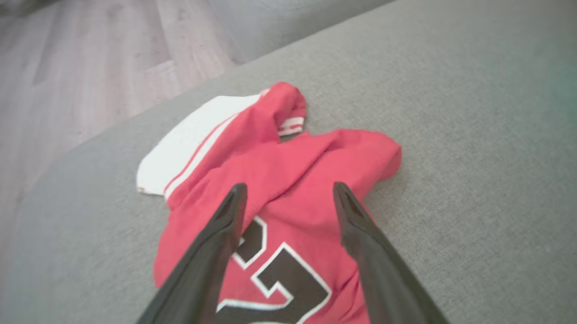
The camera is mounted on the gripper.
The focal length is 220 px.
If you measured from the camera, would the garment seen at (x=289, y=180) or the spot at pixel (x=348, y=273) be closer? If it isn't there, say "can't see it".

spot at pixel (x=348, y=273)

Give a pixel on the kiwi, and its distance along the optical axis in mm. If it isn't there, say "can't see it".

can't see it

